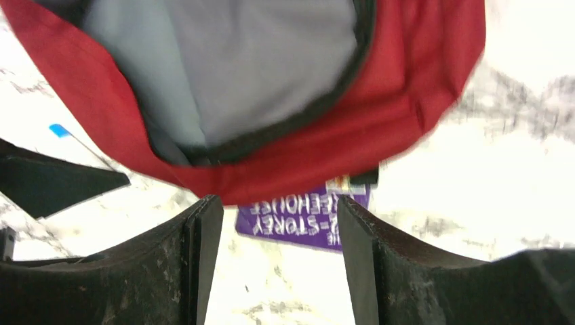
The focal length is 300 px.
To slide the bag at pixel x=421, y=74 toward the centre of the photo, which side of it should you push on, right or left?

right

Would the bag at pixel x=421, y=74 have to move rightward in the picture to reach its centre?

no

